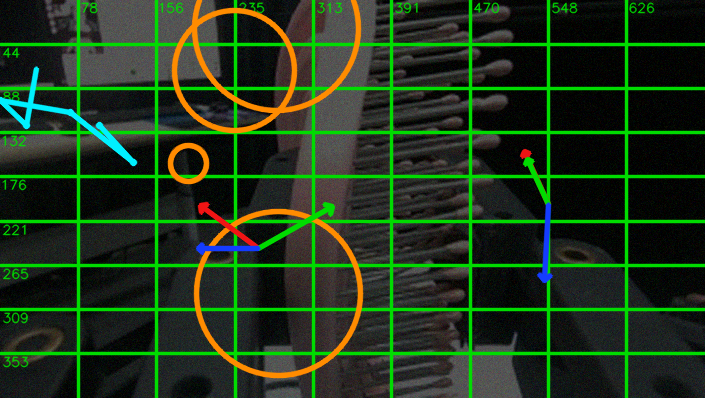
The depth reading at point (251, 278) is seven centimetres.
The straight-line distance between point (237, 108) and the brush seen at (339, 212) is two hundred forty-nine centimetres.
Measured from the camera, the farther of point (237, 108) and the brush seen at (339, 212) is point (237, 108).
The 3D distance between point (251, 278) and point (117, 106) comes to one hundred eighty-nine centimetres.
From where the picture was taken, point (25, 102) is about one hundred thirty-eight centimetres away.
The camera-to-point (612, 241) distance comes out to one hundred ten centimetres.
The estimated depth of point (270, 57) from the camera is two hundred fifty-two centimetres.
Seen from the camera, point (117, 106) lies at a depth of one hundred seventy centimetres.
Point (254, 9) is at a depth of two hundred thirty-eight centimetres.
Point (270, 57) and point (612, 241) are two hundred centimetres apart.
